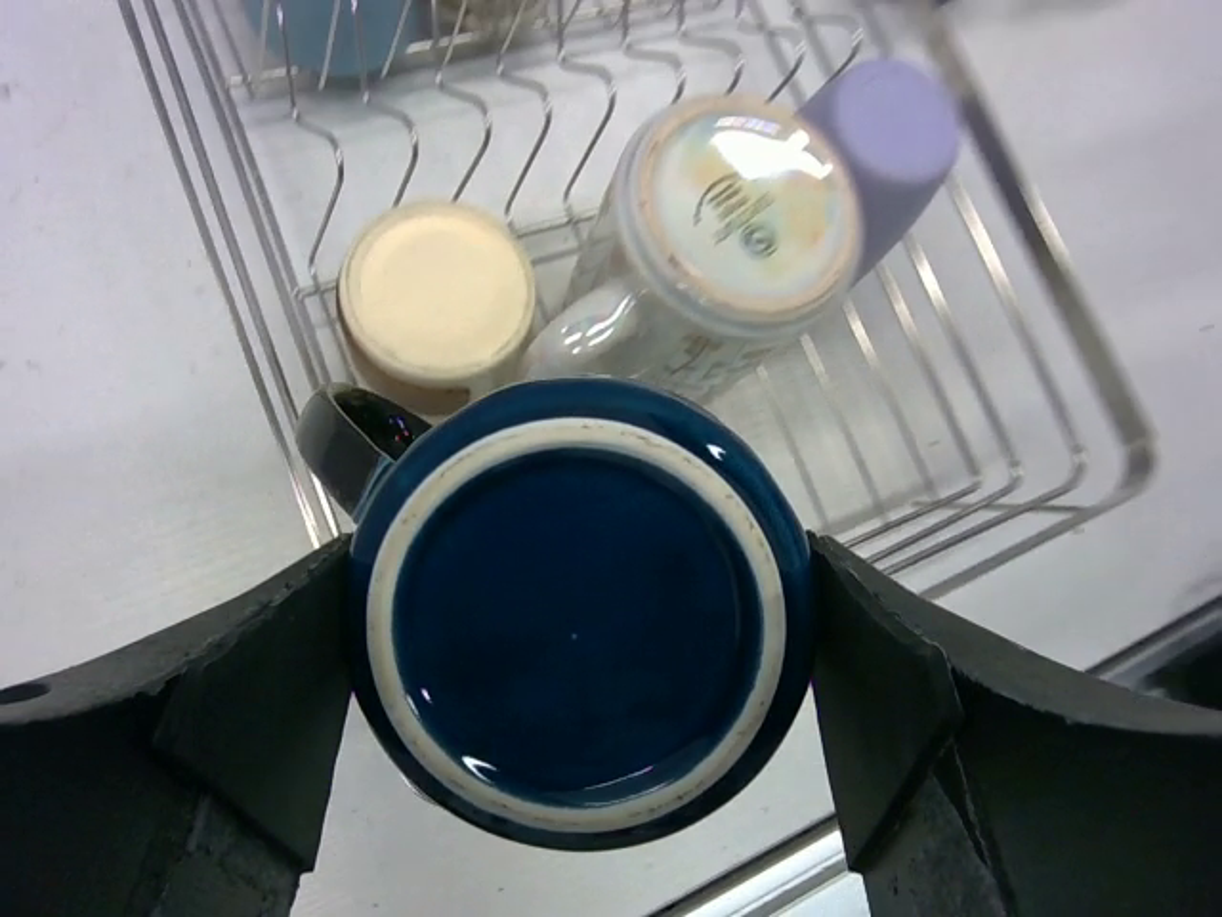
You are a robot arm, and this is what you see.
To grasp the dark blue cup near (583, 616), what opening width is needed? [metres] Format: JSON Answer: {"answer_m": 0.076}
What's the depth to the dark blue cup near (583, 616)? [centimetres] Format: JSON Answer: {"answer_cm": 12.3}
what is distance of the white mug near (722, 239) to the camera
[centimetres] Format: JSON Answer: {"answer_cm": 23.6}
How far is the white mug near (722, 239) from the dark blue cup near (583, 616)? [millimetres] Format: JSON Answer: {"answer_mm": 154}
